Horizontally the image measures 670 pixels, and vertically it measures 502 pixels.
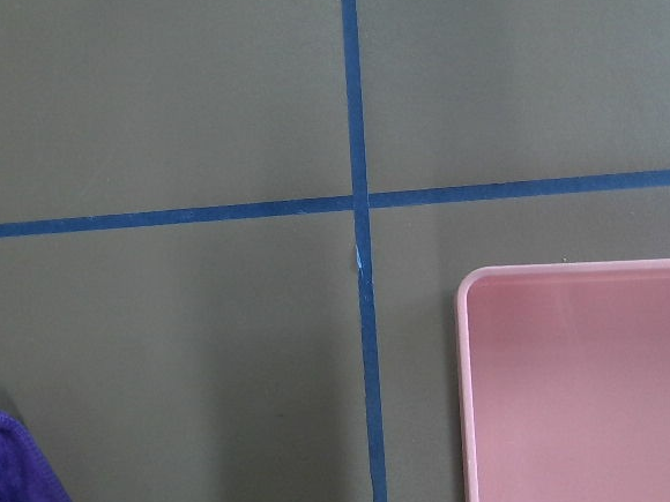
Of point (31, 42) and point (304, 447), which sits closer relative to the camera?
point (304, 447)

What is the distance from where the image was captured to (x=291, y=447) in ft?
1.178

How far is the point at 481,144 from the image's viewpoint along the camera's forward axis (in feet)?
1.156

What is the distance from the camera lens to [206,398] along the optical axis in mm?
367

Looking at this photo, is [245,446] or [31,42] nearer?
[245,446]

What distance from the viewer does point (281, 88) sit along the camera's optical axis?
368 mm

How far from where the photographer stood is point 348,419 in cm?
35.6

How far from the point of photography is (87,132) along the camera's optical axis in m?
0.382

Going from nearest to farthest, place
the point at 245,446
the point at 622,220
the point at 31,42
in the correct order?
1. the point at 622,220
2. the point at 245,446
3. the point at 31,42

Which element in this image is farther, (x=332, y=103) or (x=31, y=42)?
(x=31, y=42)

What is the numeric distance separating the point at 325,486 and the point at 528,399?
0.473ft

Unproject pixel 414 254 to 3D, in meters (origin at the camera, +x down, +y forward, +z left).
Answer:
(0.002, 0.355, -0.052)

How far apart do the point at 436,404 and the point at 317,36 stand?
261 mm

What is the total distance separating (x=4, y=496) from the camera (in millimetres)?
364

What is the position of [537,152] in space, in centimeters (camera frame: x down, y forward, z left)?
(-6.4, 34.8, -13.2)

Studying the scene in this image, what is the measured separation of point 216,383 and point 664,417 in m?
0.285

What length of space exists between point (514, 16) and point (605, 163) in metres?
0.113

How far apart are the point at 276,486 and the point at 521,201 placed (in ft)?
0.819

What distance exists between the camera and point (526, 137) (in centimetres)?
34.9

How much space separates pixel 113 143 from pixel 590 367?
354 millimetres

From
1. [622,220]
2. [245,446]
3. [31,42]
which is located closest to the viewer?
[622,220]

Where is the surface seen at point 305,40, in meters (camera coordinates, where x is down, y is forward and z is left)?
(-0.145, 0.367, 0.020)

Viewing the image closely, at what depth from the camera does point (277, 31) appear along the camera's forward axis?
0.369 meters
